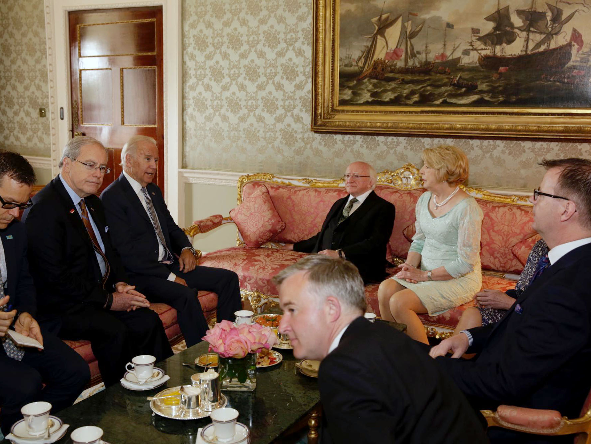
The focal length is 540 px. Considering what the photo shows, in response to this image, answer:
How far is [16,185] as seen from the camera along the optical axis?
7.73 ft

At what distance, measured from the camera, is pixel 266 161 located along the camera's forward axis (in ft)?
17.8

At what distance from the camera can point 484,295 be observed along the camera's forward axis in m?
2.85

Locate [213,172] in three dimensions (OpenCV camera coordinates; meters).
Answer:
(-0.85, -0.51, 5.63)

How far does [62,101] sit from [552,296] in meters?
6.06

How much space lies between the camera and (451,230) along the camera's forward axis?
348 centimetres

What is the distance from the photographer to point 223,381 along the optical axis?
2185 mm

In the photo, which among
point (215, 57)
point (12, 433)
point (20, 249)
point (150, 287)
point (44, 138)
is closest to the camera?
point (12, 433)

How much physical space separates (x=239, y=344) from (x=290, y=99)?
350 cm

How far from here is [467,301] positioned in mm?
3509

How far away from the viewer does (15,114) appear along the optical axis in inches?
274

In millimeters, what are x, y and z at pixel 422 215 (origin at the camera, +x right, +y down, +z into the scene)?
(850, -44, 3661)

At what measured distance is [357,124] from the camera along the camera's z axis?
15.8 ft

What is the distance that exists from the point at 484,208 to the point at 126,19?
168 inches

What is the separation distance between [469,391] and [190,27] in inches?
188

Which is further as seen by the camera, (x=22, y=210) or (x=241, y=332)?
(x=22, y=210)

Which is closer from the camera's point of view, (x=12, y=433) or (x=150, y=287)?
(x=12, y=433)

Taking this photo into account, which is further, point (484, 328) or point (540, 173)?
point (540, 173)

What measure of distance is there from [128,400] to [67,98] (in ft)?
17.2

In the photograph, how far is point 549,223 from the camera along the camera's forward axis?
201 centimetres

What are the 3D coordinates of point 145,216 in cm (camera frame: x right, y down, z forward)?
(-100, -4, 358)

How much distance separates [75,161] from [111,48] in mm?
3519

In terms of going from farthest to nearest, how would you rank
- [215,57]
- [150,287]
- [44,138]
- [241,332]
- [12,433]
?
1. [44,138]
2. [215,57]
3. [150,287]
4. [241,332]
5. [12,433]
